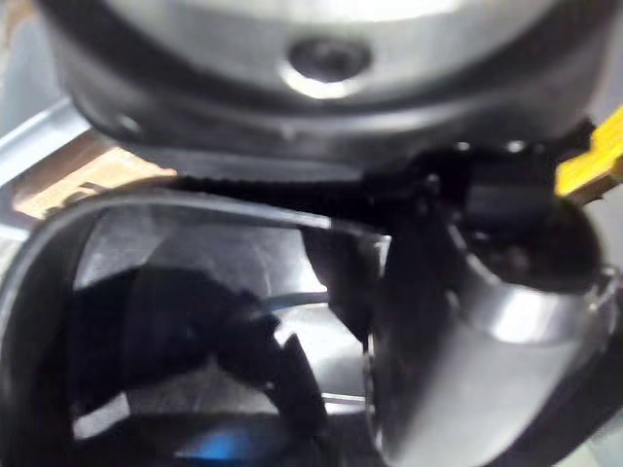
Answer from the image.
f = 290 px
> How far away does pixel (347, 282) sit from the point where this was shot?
10.3 cm.
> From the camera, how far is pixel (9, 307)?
6.2 cm.
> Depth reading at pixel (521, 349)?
3.8 cm.
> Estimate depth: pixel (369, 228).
6.9 cm.
